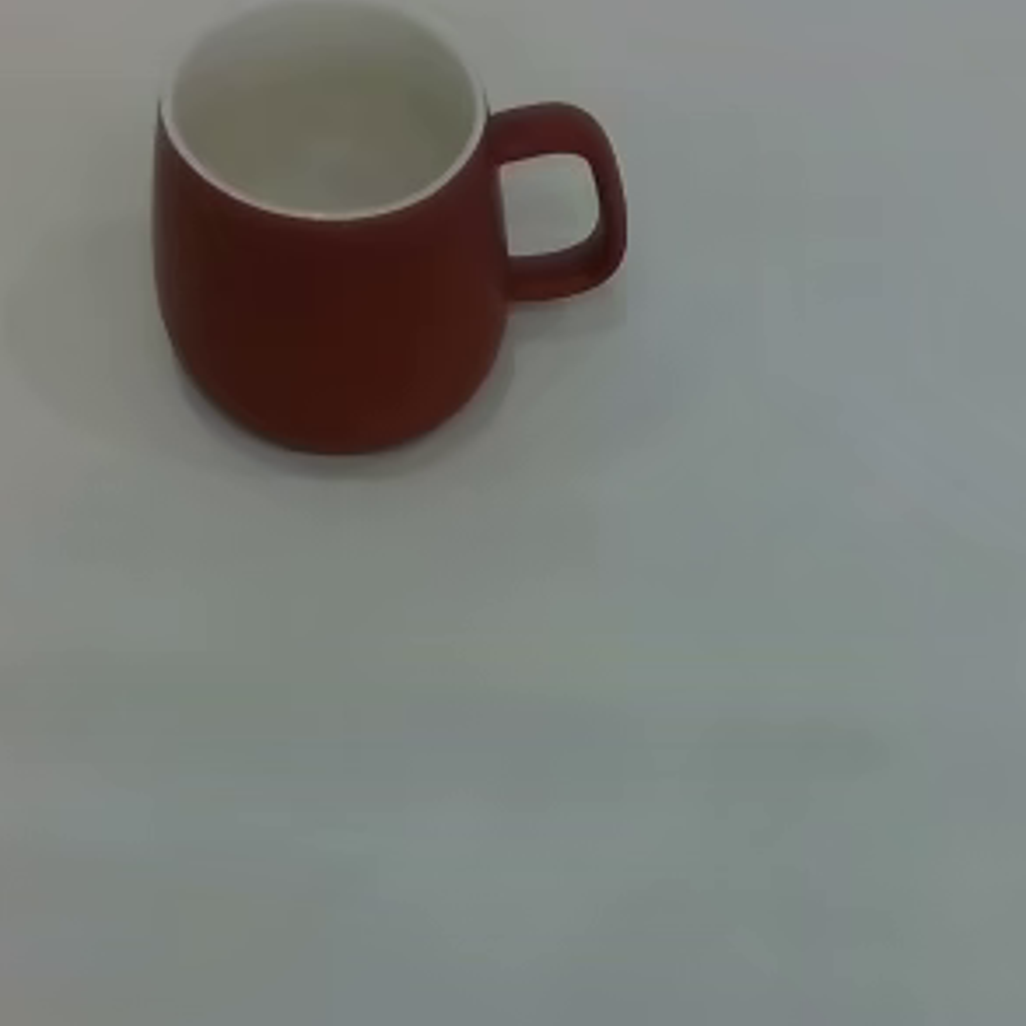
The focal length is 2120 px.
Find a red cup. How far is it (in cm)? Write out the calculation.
Position in the image: (334, 236)
Endpoints: (254, 436), (457, 60)
Size in pixels = sqrt((457 - 254)^2 + (436 - 60)^2) = 427 px
Physical size: about 11.2 cm
Depth = focal length * physical size / size in pixels = 2120 * 11.2 / 427 = 55.6 cm
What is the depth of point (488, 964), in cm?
51.6
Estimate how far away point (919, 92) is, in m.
0.680
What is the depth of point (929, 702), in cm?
56.3
